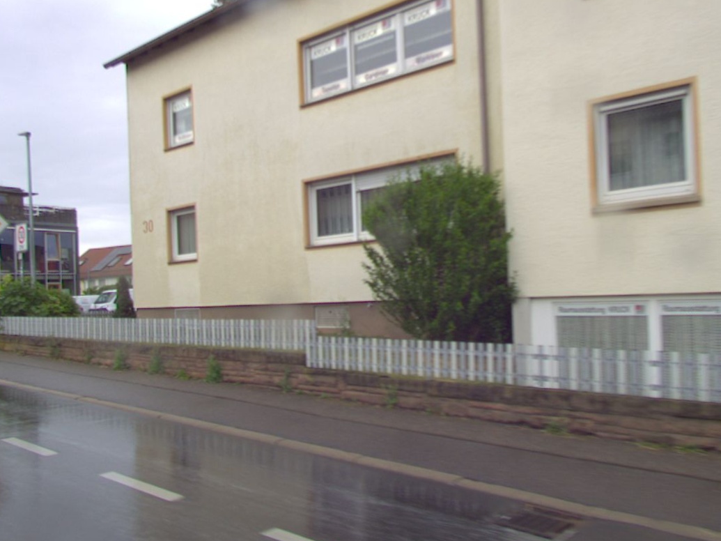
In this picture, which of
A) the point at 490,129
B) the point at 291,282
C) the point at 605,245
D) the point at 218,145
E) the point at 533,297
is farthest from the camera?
the point at 218,145

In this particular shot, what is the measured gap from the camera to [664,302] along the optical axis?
28.3 ft

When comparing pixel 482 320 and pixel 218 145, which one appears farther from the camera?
pixel 218 145

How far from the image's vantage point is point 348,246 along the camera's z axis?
13306 millimetres

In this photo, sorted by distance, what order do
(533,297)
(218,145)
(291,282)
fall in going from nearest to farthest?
1. (533,297)
2. (291,282)
3. (218,145)

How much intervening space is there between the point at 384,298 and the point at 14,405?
30.5ft

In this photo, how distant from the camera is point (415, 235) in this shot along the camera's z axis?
10.2 m

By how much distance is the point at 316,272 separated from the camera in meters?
13.9

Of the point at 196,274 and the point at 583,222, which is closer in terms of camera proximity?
the point at 583,222

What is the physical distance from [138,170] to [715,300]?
1468 centimetres

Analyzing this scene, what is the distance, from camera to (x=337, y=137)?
44.5ft

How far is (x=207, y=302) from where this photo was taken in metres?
16.5

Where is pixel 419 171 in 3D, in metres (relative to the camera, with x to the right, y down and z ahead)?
(1.05, -1.71, 12.39)

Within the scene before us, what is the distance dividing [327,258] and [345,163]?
1.84 metres

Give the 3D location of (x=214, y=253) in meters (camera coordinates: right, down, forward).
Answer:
(-3.42, -0.39, 16.24)

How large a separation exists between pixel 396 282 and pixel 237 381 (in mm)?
2727

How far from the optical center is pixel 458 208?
1024 cm

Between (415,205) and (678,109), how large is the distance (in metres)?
3.65

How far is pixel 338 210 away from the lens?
14331 millimetres

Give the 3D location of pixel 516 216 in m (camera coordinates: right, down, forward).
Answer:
(2.21, -0.74, 9.88)

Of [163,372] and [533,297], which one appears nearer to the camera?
[533,297]

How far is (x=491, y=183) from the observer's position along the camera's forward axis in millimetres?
10049

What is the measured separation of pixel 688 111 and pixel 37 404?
1389cm
